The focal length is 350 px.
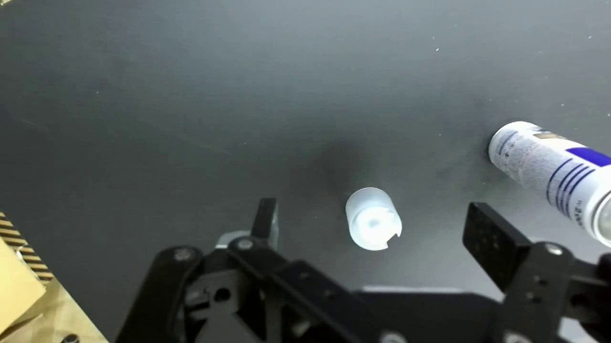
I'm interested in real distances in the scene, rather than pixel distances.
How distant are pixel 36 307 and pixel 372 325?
1889mm

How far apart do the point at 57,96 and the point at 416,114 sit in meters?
0.41

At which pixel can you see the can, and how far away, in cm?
(548, 166), 31.5 cm

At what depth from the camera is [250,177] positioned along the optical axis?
43.4 cm

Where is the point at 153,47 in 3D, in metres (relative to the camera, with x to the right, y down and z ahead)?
(-0.166, -0.135, 0.377)

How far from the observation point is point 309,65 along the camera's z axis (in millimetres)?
383

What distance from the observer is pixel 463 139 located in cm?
41.3

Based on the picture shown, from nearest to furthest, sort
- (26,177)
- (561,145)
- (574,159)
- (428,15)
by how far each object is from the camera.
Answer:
(574,159)
(561,145)
(428,15)
(26,177)

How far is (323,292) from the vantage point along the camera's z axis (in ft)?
0.28

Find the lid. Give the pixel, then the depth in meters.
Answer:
(373, 217), 0.397 meters

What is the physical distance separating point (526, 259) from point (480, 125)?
1.118 feet

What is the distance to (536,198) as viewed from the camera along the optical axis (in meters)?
0.44

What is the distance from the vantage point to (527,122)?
15.93 inches

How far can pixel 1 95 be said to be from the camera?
1.308 ft

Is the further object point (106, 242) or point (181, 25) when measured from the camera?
point (106, 242)

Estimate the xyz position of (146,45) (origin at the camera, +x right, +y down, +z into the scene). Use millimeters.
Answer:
(-173, -138, 377)

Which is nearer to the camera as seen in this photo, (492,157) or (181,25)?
(181,25)

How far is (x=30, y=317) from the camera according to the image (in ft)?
4.90

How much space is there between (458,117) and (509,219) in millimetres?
160
